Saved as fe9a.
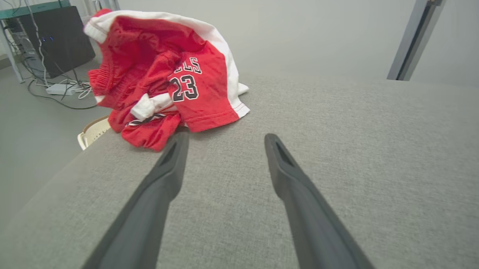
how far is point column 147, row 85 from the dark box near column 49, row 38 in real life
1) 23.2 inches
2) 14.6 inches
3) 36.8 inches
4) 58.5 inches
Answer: 4
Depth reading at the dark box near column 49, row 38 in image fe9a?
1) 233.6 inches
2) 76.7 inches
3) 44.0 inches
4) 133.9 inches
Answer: 3
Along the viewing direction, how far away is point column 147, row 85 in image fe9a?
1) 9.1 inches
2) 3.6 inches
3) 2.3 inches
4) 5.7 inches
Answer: 1
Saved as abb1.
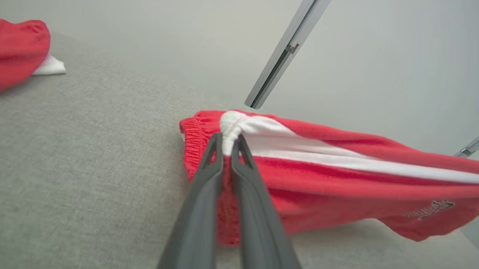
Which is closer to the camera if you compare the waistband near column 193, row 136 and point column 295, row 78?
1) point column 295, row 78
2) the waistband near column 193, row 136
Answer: 2
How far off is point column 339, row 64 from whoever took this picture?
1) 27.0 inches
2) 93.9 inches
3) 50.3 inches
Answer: 1
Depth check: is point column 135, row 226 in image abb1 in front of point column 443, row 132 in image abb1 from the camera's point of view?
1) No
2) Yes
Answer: 2
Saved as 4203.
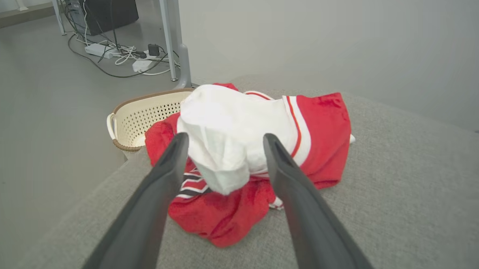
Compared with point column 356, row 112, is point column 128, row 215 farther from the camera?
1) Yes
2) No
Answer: 2
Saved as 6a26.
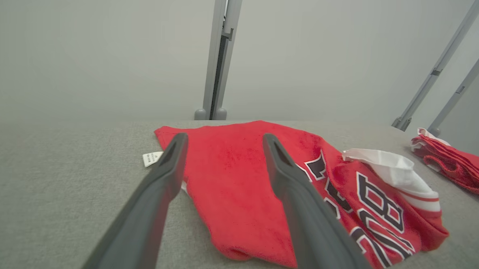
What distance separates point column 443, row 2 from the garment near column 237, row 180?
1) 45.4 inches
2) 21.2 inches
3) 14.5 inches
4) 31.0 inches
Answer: 1
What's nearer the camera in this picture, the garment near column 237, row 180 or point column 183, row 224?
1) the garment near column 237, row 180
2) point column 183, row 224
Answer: 2
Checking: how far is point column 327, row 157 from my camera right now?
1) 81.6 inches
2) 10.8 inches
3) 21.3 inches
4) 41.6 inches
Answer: 2
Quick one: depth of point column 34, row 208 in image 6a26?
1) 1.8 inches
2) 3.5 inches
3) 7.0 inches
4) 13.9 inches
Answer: 3
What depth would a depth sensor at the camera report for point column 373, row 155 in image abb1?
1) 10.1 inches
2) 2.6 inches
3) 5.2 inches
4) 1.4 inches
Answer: 3
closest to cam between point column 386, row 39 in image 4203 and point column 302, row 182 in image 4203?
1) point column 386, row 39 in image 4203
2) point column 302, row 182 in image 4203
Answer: 2
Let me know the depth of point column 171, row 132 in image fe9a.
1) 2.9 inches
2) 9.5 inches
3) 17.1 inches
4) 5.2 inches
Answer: 2
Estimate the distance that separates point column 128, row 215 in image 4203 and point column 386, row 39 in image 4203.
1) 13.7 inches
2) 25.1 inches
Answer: 2
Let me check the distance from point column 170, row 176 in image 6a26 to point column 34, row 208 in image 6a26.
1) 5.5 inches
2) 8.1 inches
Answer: 2
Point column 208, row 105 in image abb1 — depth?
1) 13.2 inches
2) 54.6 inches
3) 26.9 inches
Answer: 1
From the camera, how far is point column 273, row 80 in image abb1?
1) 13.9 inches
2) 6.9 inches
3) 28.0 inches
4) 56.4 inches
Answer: 3
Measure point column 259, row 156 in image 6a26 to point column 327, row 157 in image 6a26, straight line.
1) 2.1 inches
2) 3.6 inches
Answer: 2
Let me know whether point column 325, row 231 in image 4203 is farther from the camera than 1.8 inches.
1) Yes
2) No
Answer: 1
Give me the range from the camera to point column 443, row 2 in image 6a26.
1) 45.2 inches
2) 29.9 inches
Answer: 2
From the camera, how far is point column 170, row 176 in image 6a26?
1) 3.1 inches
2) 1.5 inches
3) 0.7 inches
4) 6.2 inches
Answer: 1
